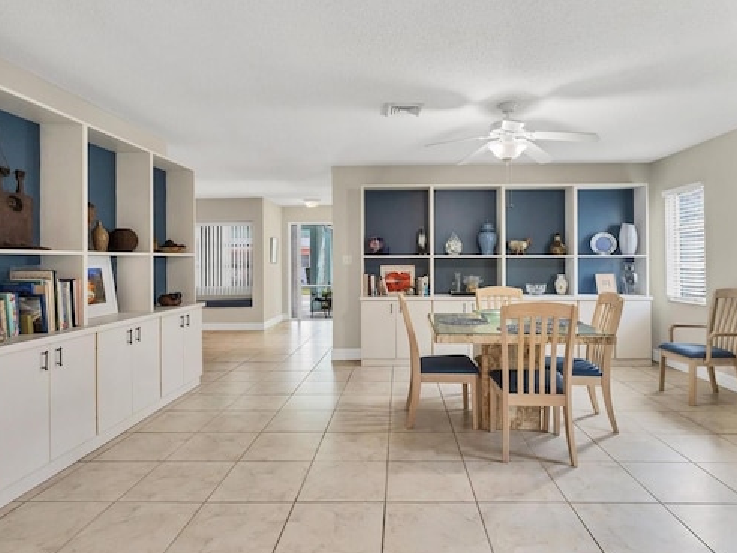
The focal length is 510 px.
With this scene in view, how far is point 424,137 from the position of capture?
5.17 m

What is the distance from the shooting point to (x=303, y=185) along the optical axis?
27.4ft

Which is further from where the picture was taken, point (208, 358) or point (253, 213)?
point (253, 213)

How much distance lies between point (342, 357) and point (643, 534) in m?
4.73

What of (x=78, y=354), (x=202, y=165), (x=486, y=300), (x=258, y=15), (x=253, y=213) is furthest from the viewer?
(x=253, y=213)

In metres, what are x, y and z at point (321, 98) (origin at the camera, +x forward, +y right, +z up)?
(4.00, -0.36, 1.38)

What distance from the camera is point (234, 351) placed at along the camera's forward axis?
300 inches

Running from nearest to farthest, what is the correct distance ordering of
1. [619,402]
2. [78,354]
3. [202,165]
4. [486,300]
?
[78,354] < [619,402] < [486,300] < [202,165]

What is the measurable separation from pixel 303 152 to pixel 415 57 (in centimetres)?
294

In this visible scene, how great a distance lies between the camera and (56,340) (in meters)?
3.15

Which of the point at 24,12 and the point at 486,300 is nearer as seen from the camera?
the point at 24,12

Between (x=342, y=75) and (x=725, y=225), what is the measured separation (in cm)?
410

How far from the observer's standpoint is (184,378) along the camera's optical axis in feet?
16.6

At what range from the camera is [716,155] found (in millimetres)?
5059

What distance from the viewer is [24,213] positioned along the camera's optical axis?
3395 millimetres

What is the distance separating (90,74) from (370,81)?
74.6 inches

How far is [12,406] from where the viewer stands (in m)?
2.82

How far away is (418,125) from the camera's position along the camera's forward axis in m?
4.72

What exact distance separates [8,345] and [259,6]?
2.19 m

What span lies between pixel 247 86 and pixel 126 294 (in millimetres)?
2174

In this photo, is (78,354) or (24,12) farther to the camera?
(78,354)

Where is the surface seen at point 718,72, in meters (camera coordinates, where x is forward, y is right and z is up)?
(3.37, 2.37, 1.38)

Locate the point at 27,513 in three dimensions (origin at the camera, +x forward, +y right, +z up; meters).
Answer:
(2.73, -1.74, -1.21)
